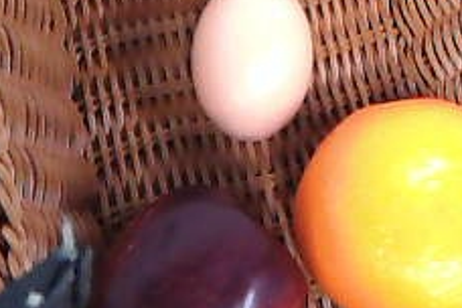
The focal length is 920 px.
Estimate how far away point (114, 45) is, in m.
0.351
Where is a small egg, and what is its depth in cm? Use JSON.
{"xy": [252, 45], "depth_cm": 31.5}
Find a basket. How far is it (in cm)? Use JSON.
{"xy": [71, 19], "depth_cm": 35.3}
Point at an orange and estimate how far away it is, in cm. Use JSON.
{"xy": [414, 187], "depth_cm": 28.0}
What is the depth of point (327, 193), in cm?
28.7
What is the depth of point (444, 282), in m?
0.274
